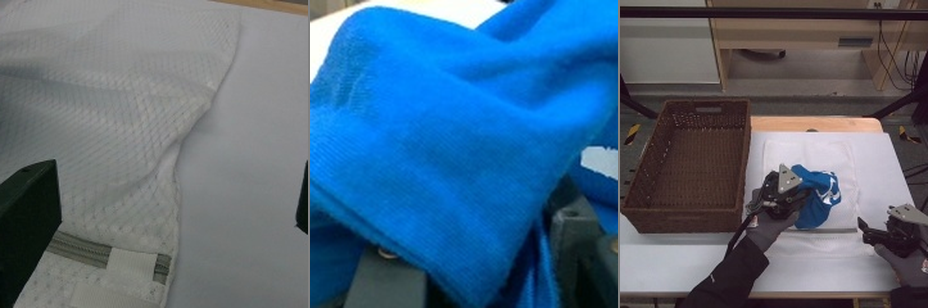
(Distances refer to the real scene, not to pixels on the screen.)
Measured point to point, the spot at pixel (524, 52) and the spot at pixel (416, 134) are twenty-seven millimetres apart.
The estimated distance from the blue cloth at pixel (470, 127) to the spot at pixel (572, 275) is thirty-six millimetres.
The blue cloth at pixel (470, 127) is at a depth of seventy-four millimetres.
